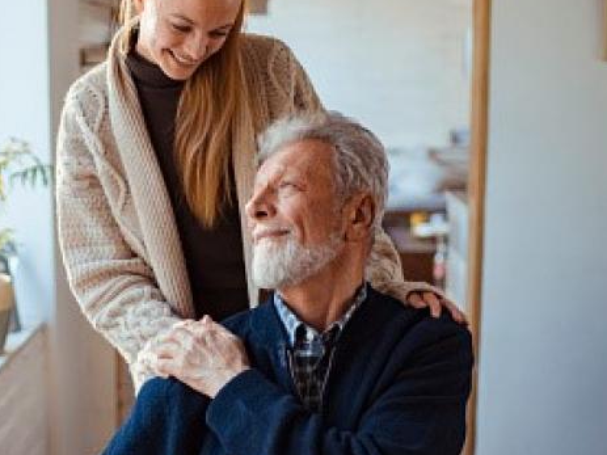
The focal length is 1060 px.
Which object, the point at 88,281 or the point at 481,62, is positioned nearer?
the point at 88,281

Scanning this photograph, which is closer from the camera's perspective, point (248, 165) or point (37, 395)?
point (248, 165)

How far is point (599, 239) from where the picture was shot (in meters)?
3.48

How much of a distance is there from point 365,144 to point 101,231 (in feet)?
1.64

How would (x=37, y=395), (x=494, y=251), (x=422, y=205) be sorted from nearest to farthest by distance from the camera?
(x=37, y=395), (x=494, y=251), (x=422, y=205)

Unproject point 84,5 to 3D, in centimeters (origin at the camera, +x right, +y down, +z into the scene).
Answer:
(-71, -72, 343)

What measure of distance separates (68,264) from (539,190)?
2042 millimetres

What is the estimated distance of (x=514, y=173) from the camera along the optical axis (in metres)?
3.45

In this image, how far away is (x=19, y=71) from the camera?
2.96 metres

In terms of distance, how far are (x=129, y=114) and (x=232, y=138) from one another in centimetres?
17

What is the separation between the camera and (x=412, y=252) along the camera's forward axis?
17.6 ft

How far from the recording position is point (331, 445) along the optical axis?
139 centimetres

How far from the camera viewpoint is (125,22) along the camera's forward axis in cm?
179

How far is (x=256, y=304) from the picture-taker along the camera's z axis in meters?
1.77

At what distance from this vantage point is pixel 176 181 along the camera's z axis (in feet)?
5.75

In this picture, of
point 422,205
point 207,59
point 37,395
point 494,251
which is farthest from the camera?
point 422,205

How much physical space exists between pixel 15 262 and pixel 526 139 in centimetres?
164

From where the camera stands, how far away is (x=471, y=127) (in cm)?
349

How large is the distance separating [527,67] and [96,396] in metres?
1.74

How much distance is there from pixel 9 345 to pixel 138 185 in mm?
1175

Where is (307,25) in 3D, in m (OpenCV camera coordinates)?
(0.02, -1.17, 6.17)

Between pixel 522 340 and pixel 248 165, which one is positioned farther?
pixel 522 340

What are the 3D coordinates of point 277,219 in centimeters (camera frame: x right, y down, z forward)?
(-4, -1, 151)
